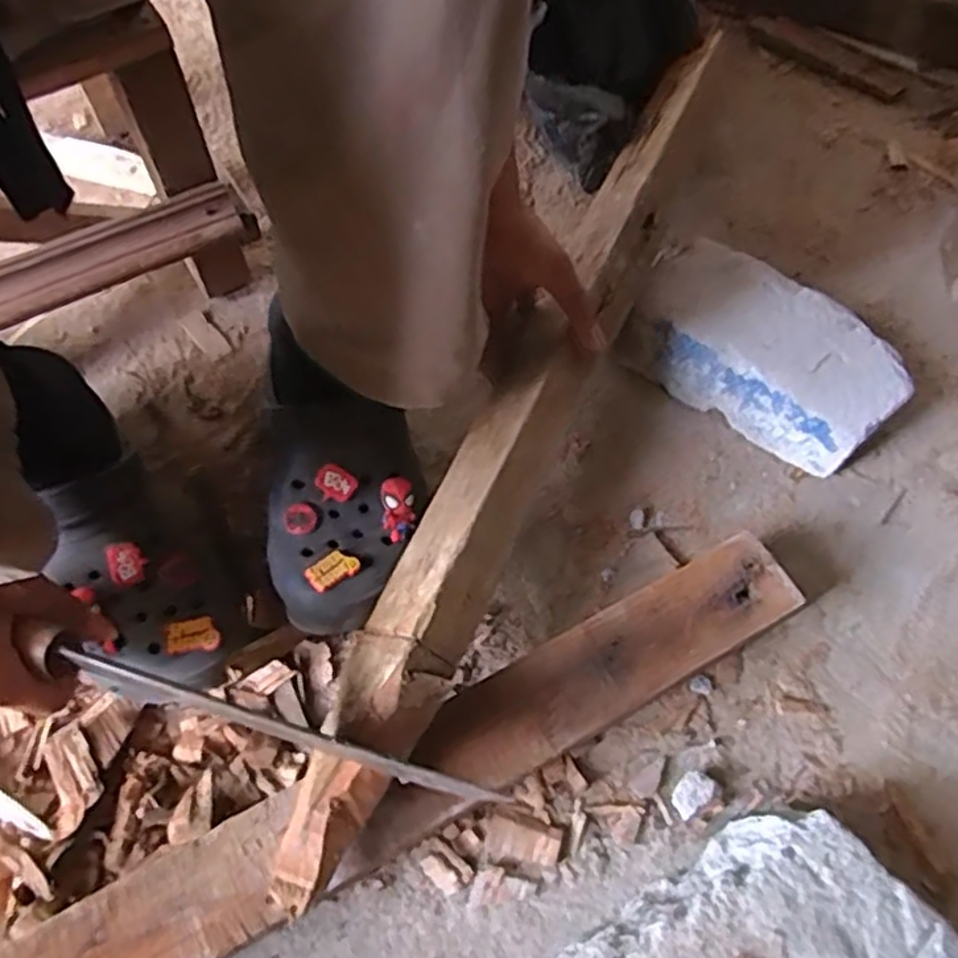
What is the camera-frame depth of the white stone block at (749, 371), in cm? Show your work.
Edge pixels: (650, 271), (896, 412)
Physical size across the line of sight: about 21.9 cm
Apparent size = sqrt((896 - 650)^2 + (412 - 271)^2) = 284 px
Focal length: about 770 px
Distance = focal length * physical size / apparent size = 770 * 21.9 / 284 = 59.4 cm
